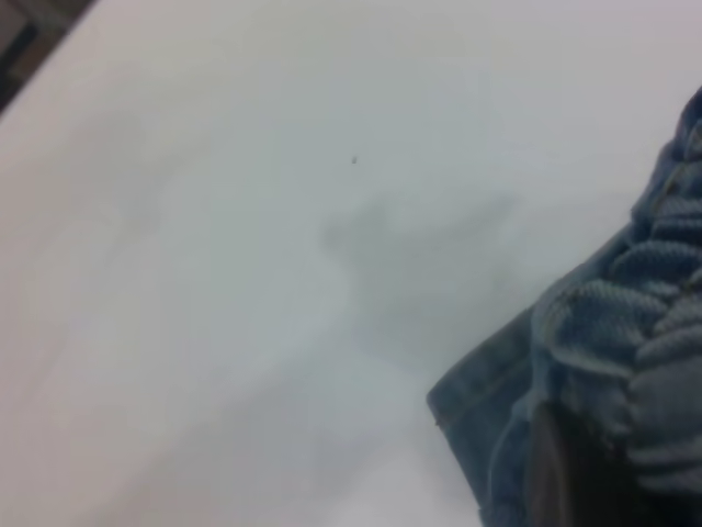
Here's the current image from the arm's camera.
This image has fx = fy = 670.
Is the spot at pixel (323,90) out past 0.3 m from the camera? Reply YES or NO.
YES
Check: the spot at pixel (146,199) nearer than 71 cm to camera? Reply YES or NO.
YES
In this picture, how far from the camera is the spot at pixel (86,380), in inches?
17.3 in
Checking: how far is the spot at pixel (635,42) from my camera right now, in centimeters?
34.5 cm
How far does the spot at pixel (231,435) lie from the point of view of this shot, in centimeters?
36.2 cm
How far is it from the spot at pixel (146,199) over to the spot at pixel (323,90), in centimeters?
15.5 cm
